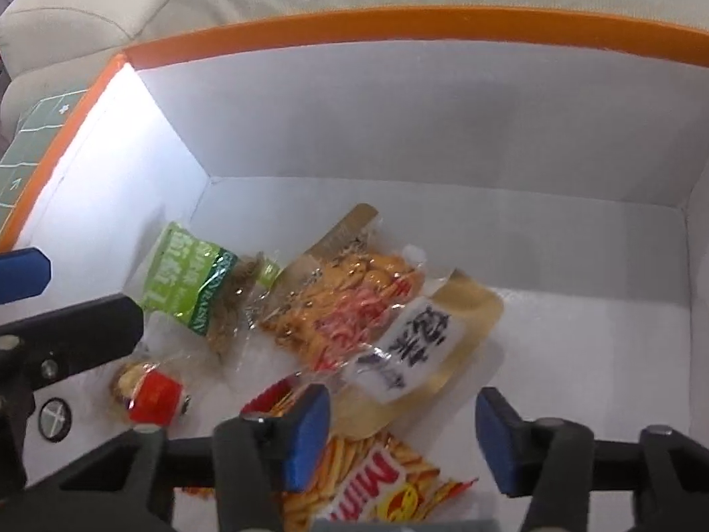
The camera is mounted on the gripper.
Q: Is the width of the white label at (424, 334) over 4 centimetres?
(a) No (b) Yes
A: a
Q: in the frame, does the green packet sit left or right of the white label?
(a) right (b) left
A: b
